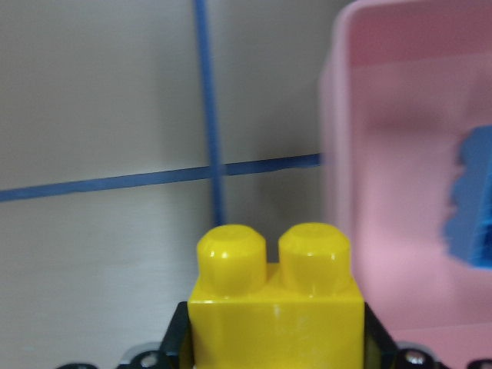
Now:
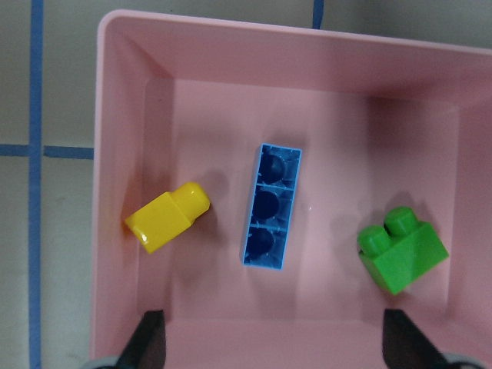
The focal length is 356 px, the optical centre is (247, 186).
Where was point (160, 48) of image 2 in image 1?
[365, 41]
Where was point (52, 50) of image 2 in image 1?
[218, 62]
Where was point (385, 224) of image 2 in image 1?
out of view
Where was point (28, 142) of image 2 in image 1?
[206, 163]
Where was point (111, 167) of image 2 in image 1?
[344, 187]
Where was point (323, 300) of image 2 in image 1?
out of view
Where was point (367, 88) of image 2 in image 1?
out of view
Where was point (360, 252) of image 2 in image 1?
out of view
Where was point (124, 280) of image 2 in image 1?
hidden
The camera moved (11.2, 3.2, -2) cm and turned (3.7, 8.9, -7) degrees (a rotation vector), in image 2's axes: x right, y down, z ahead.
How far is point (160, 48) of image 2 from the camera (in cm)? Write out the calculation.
Same point in image 1: (365, 41)
Lens distortion: small
With the camera's turn undone = (365, 41) rotated by (-3.7, -8.9, 7) degrees = (319, 83)
Shift in x = 319 - 160 = 159 px
Pixels from centre = 319 - 247 = 72 px
Depth = (focal length · move right - pixels from centre · move ahead) / shift = (356 · 11.2 - 72 · (-2)) / 159 = (3987.2 - (-144)) / 159 = 4131.2 / 159 = 26.0 cm
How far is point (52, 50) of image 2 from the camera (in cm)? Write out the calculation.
Same point in image 1: (218, 62)
Lens distortion: small
With the camera's turn undone = (218, 62) rotated by (-3.7, -8.9, 7) degrees = (177, 79)
Shift in x = 177 - 52 = 125 px
Pixels from centre = 177 - 247 = -70 px
Depth = (focal length · move right - pixels from centre · move ahead) / shift = (356 · 11.2 - (-70) · (-2)) / 125 = (3987.2 - 140) / 125 = 3847.2 / 125 = 30.8 cm
